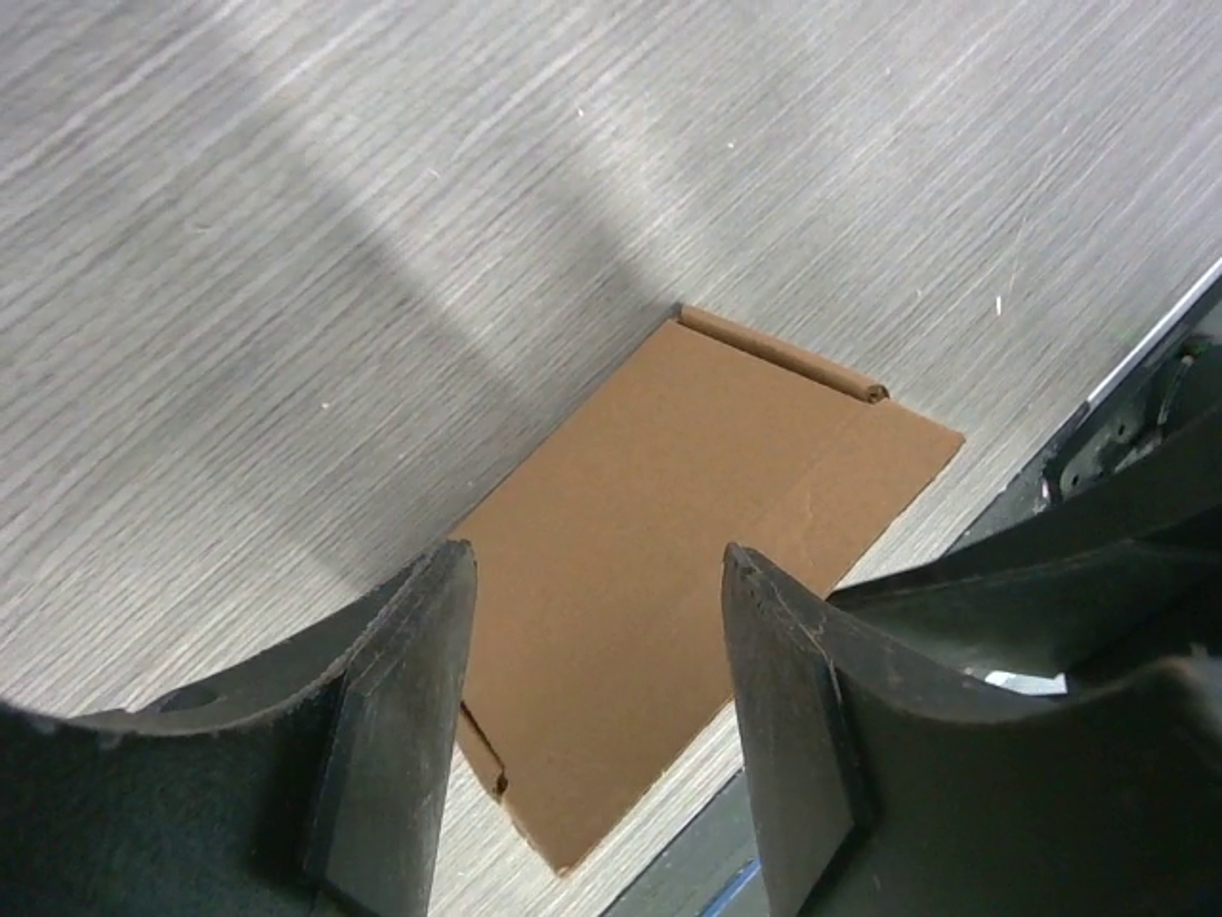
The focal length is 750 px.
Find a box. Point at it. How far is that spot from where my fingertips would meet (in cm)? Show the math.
Where the fingertips would meet: at (595, 555), depth ~ 14.9 cm
Box: at (728, 434), depth ~ 19.8 cm
Forward = object depth - fingertip depth = 19.8 - 14.9 = 4.9 cm
Right of the fingertips ~ 3.4 cm
Down from the fingertips ~ -2.6 cm
Total distance = sqrt(forward**2 + right**2 + down**2) = sqrt(4.9**2 + 3.4**2 + (-2.6)**2) = 6.5 cm
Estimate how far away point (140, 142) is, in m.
0.162
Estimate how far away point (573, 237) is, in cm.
21.9
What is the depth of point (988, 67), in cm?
27.7
